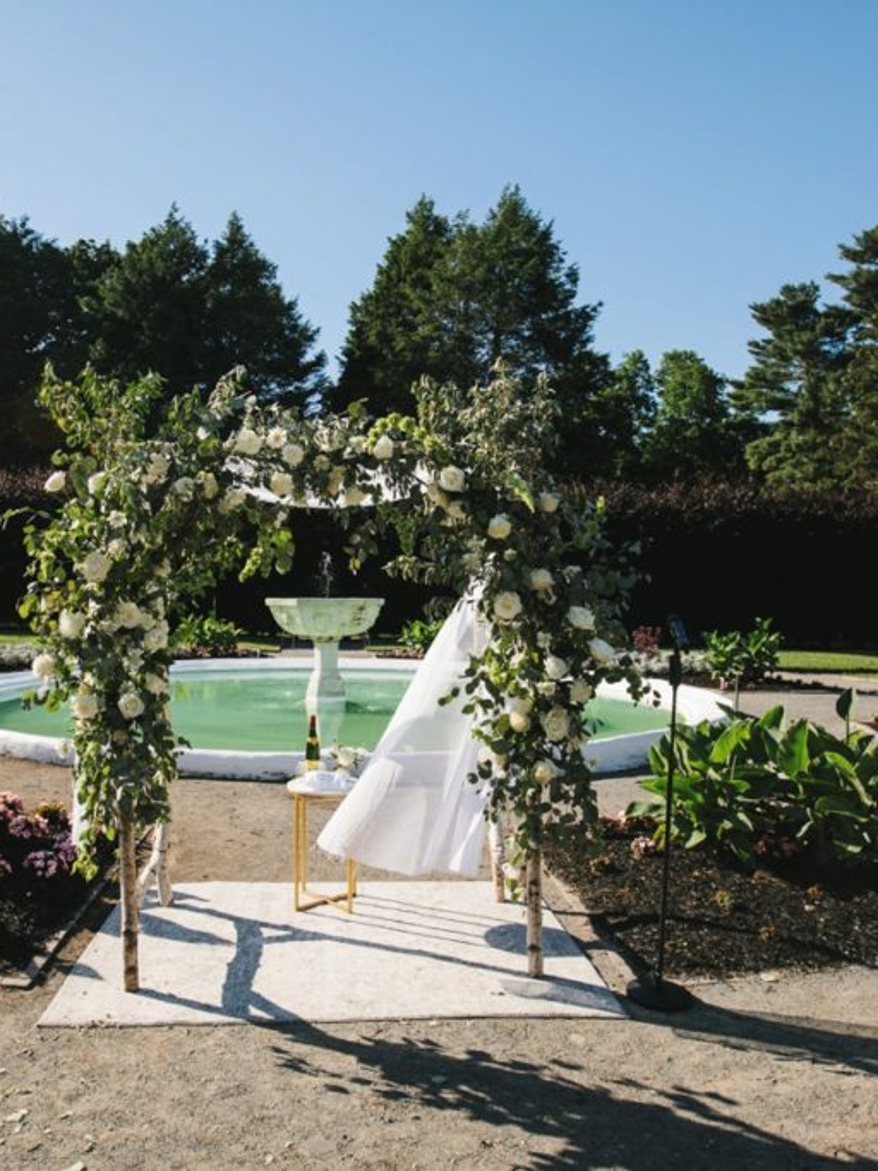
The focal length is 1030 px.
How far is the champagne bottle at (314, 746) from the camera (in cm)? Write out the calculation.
Edge pixels: (313, 714), (313, 771)
Real size: about 36.1 cm
Apparent size = 771 - 714 = 57 px
Depth = focal length * real size / apparent size = 1030 * 36.1 / 57 = 652.3 cm
